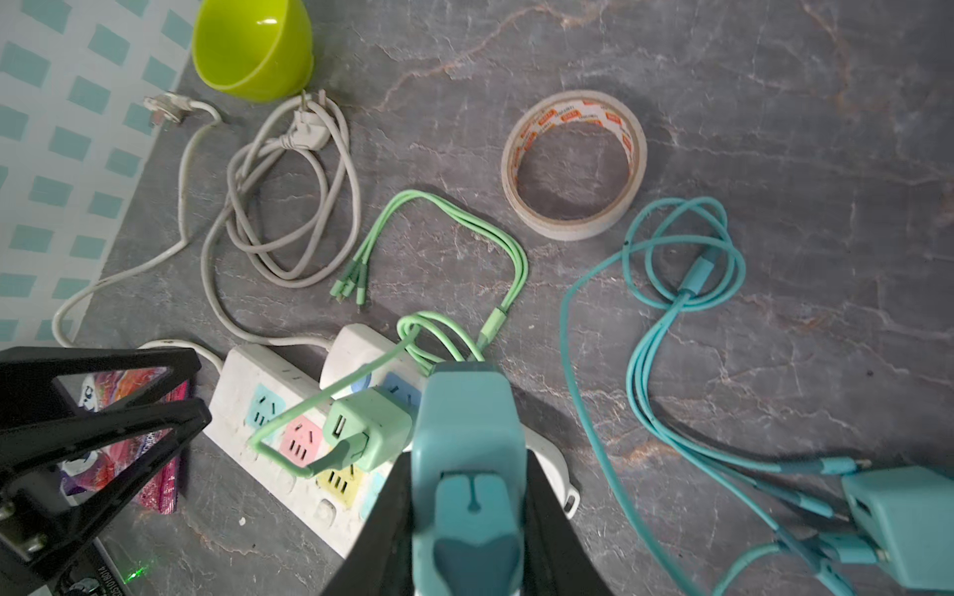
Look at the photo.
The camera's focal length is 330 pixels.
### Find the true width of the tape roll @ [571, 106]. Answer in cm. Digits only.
9.1

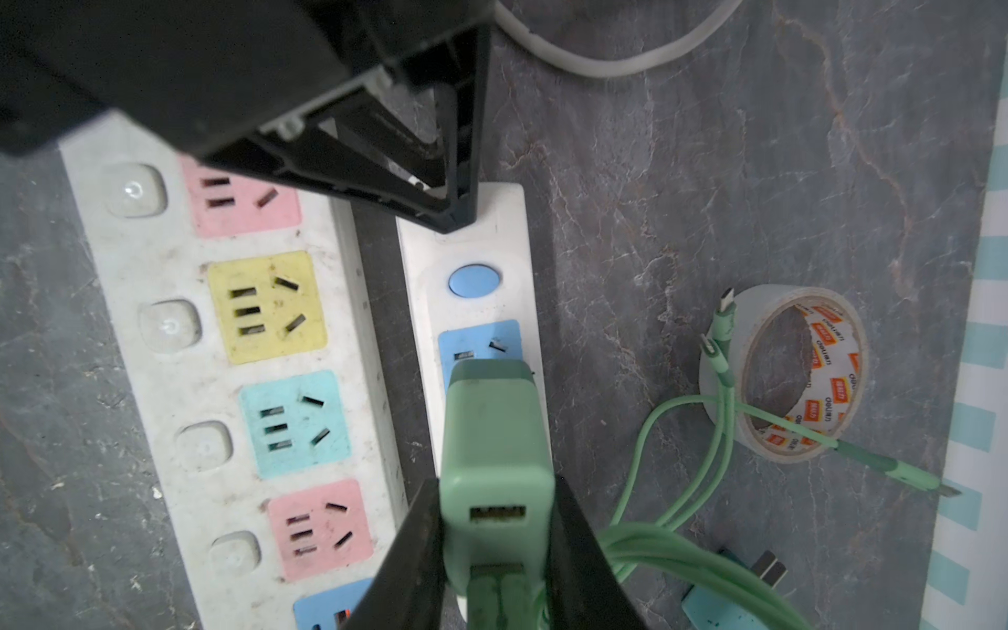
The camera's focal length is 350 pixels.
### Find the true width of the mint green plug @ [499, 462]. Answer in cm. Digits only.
2.6

